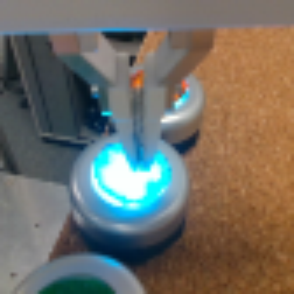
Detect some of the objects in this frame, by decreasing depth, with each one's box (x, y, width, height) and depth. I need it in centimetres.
grey metal plate: [28, 35, 52, 101], 151.2 cm
grey metal plate: [0, 172, 70, 122], 70.3 cm
silver round push light: [130, 66, 76, 78], 23.8 cm
silver round push light: [70, 136, 119, 112], 18.8 cm
silver round push light: [14, 256, 133, 38], 16.9 cm

